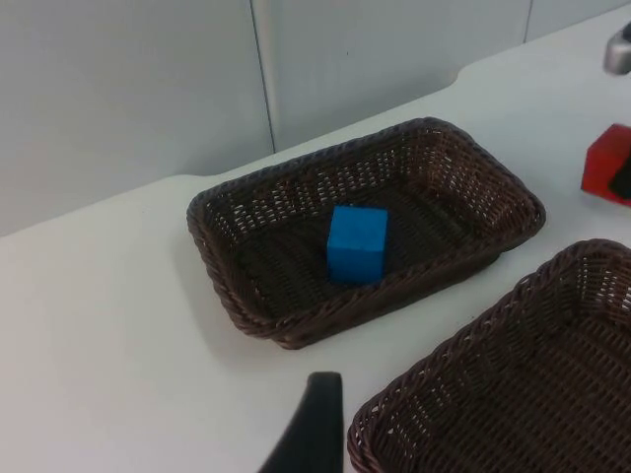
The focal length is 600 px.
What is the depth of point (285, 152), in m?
0.728
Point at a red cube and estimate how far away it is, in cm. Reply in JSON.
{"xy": [603, 163], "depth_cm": 52.8}
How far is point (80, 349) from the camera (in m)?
0.544
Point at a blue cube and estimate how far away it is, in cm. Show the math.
Pixel: (355, 243)
Endpoints: (327, 243), (384, 247)
Apparent size = √((384 - 327)² + (247 - 243)²) = 57 px
Real size ≈ 4.9 cm
Depth = focal length × real size / apparent size = 600 × 4.9 / 57 = 51.6 cm
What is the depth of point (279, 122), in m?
0.740
